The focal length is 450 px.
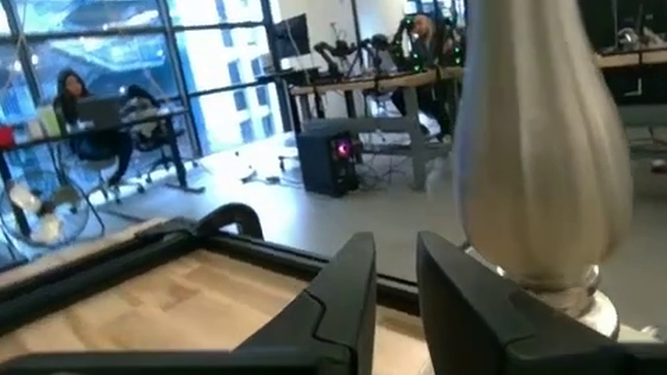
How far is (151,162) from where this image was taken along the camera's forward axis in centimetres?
450.1

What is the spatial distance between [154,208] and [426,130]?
2246 millimetres

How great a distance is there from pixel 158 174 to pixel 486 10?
5004mm

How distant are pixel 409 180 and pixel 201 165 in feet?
8.338

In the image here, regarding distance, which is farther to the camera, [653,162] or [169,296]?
[653,162]

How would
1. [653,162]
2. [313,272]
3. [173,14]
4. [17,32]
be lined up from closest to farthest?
[313,272] → [653,162] → [17,32] → [173,14]

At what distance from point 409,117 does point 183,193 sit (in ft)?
6.892

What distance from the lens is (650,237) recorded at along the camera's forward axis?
6.633 feet

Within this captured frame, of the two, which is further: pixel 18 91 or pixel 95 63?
pixel 95 63

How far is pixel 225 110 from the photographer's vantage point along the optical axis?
17.038 ft

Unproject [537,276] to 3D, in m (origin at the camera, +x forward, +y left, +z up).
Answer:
(0.153, -0.071, -0.031)

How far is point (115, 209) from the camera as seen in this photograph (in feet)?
12.688

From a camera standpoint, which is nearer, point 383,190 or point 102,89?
point 383,190

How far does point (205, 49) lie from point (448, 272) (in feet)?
17.534

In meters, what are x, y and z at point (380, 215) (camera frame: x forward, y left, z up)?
(2.871, -0.302, -0.174)

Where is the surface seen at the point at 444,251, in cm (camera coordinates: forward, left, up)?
(9.1, -2.2, -1.3)

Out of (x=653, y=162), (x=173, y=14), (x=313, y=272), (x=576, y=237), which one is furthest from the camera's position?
(x=173, y=14)

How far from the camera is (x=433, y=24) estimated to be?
3.421m

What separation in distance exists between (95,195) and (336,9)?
2828 millimetres

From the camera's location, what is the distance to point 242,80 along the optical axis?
527.5 cm

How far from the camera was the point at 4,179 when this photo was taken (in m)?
3.537

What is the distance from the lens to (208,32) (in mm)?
4993

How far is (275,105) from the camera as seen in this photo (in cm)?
554.0
